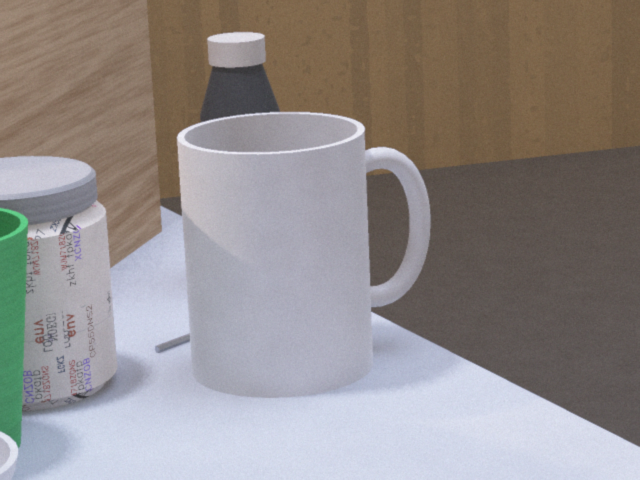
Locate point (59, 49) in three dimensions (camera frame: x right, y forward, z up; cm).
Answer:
(-13.5, 104.7, 9.9)

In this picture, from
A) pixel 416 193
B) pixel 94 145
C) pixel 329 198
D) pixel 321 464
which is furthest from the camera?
pixel 94 145

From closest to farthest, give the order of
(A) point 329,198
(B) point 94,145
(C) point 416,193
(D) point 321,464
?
(D) point 321,464, (A) point 329,198, (C) point 416,193, (B) point 94,145

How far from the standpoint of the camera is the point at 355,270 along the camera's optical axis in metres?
0.92

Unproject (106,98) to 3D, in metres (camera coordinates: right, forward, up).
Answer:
(-0.117, 1.107, 0.078)

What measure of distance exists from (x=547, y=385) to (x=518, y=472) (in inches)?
103.68

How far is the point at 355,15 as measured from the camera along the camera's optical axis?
15.709ft

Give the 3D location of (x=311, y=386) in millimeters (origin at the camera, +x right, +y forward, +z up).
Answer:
(-4, 912, -66)

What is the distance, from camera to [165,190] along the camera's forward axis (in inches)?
187.76

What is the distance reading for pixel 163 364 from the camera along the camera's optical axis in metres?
0.96

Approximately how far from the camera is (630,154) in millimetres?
4992

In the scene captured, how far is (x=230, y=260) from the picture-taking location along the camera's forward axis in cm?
89.8

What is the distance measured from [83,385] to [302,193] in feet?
0.44

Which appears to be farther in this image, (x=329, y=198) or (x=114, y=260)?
(x=114, y=260)

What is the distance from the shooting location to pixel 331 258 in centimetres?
90.1

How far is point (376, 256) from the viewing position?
4.22 meters

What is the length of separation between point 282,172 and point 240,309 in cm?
6.7

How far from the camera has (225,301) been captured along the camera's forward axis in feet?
2.97

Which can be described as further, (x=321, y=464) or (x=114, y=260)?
(x=114, y=260)

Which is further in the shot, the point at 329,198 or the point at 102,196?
the point at 102,196

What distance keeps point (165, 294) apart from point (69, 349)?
0.565 ft

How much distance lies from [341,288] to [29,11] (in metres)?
0.23

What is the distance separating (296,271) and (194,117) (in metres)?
3.87
